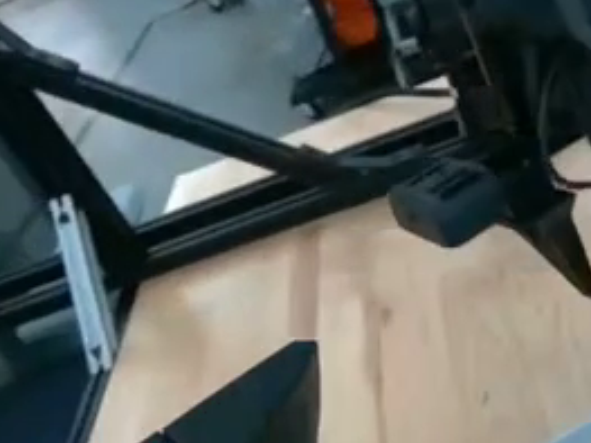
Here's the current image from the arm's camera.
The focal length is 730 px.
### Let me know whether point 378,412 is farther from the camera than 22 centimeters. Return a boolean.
True

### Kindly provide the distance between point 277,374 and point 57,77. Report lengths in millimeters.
550 millimeters.

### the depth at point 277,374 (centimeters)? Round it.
9 centimeters.

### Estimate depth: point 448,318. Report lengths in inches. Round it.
19 inches.

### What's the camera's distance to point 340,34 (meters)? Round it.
2.73 meters.

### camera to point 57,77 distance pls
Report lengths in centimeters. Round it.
59 centimeters.

